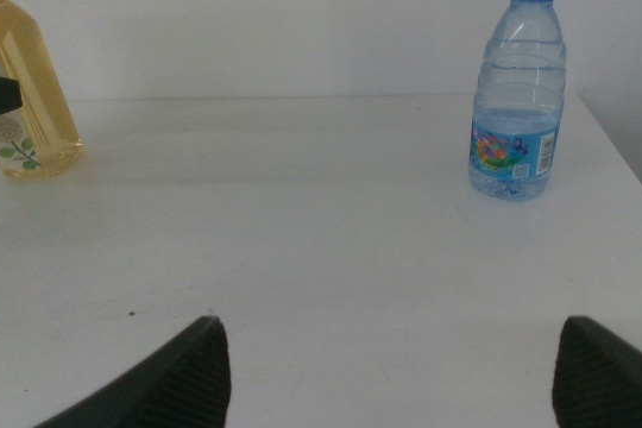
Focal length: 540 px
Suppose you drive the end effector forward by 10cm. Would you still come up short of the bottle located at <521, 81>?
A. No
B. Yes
B
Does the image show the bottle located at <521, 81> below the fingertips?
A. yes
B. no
B
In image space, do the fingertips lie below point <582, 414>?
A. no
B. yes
A
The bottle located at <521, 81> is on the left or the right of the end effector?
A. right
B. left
A
